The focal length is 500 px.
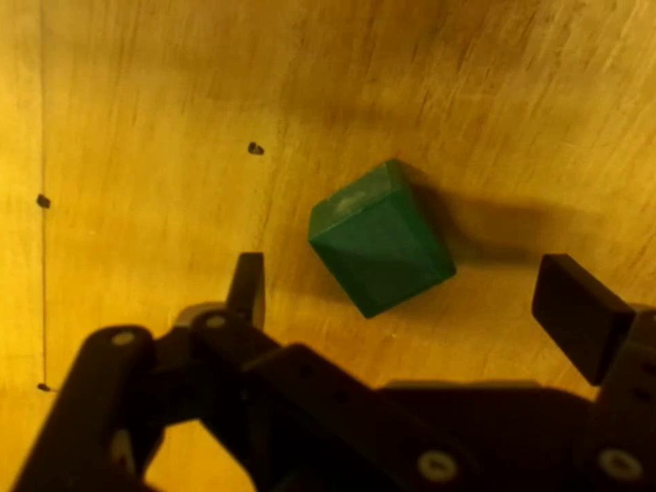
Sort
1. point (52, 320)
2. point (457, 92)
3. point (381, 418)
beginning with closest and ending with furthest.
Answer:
1. point (381, 418)
2. point (457, 92)
3. point (52, 320)

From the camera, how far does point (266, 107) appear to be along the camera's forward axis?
0.633 ft

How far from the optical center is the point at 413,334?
237mm

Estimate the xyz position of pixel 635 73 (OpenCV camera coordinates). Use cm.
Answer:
(11.0, -6.2, 18.4)

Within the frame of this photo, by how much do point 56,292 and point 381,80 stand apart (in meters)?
0.179

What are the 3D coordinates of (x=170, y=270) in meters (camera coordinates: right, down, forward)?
(-0.072, 0.011, 0.227)

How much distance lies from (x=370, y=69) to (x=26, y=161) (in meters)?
0.146

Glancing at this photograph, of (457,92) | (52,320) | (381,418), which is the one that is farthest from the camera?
(52,320)

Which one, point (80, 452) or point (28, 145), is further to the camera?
point (28, 145)

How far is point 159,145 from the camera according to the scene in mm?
201

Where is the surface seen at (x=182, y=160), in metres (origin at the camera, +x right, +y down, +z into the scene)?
(-0.060, -0.035, 0.203)

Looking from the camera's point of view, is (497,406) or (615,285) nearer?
(497,406)

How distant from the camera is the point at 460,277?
22.2 cm

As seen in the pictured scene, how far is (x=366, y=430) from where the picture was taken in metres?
0.073

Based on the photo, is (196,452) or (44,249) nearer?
(44,249)

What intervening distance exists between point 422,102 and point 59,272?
7.05 inches

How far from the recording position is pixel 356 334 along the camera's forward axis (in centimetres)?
23.8

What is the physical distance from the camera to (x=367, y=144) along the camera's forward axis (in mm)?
198

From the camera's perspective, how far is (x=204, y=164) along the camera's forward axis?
20.4 cm

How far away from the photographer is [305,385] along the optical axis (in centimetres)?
8.6

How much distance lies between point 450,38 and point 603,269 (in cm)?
11.8

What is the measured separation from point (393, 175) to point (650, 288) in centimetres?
13.0

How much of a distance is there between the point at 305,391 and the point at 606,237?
0.176 metres
